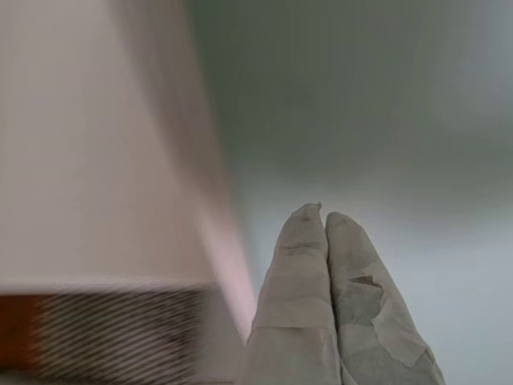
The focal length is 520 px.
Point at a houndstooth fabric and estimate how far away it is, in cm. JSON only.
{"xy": [116, 338], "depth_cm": 78.6}
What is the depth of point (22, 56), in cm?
57.3
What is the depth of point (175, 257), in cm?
46.5
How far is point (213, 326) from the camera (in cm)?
83.6
